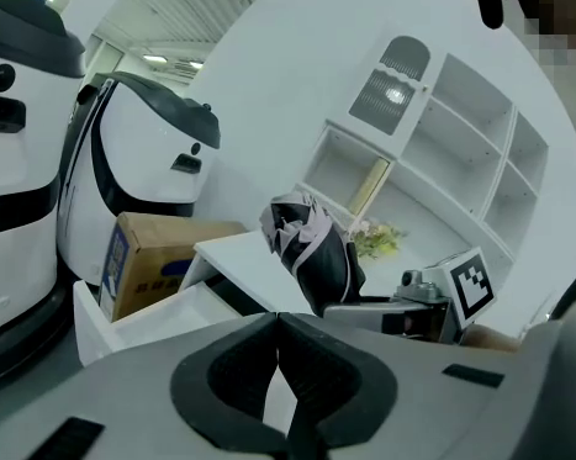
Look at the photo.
deeper object, the point at (305, 188) vs the point at (244, 73): point at (244, 73)
camera depth of the point at (173, 186) (mm): 677
proximity winner the point at (265, 169) vs the point at (227, 233): point at (227, 233)
the point at (350, 215) camera distance (mm): 670
measured depth of the point at (290, 188) (mm): 728
